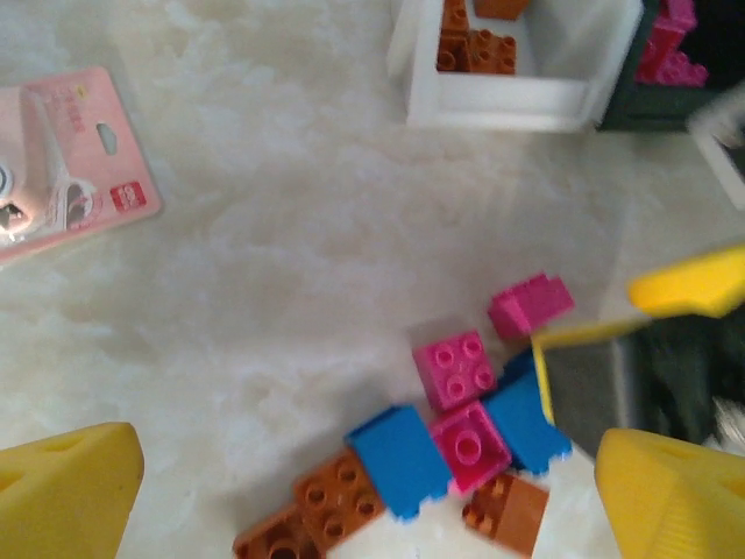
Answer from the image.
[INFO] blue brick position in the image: (397, 458)
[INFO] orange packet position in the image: Can't see any orange packet.
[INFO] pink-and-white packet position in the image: (63, 170)
